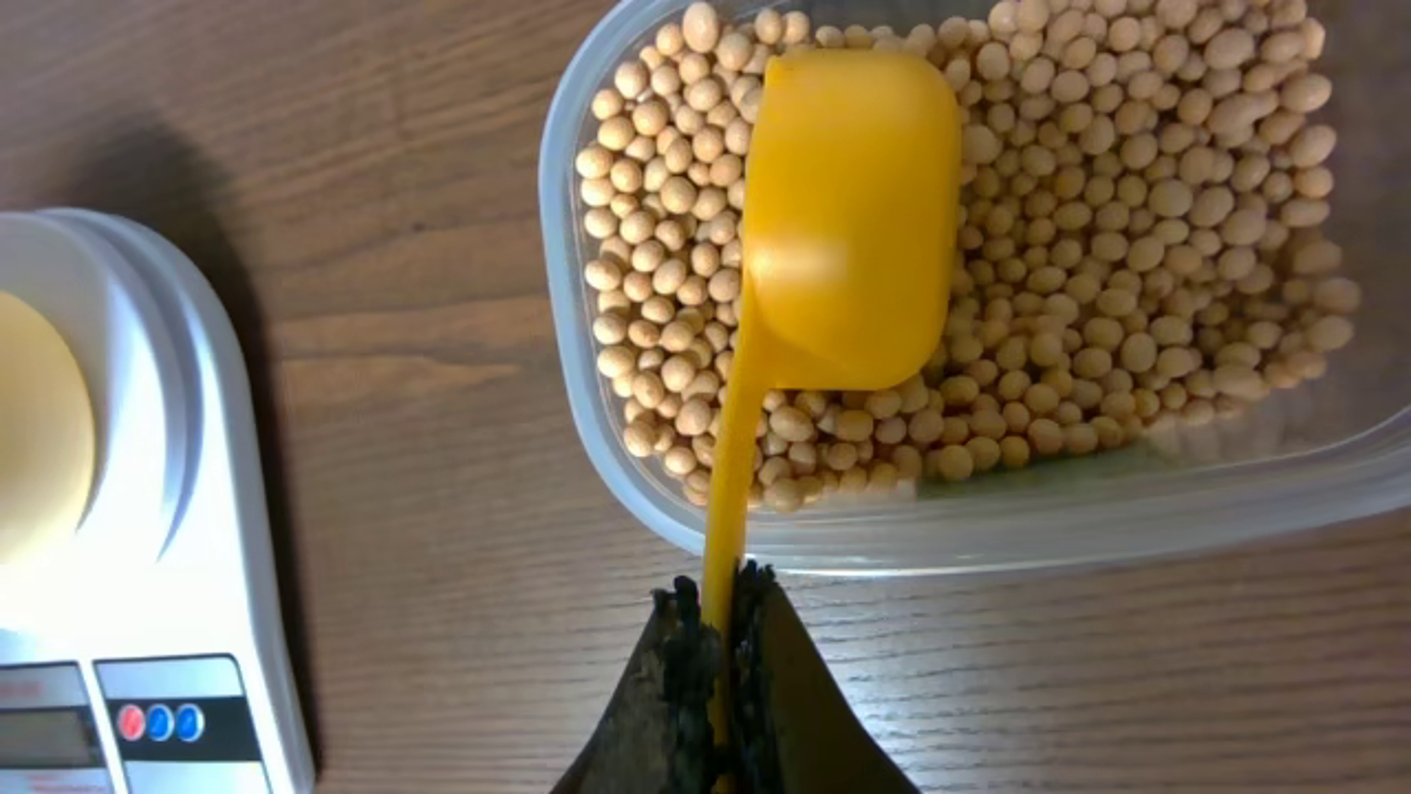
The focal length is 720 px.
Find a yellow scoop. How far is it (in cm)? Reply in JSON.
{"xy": [854, 151], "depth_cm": 11.8}
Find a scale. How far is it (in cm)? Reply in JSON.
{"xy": [148, 702], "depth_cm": 24.7}
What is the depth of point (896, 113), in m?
0.118
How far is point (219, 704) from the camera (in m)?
0.238
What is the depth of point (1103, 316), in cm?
14.5
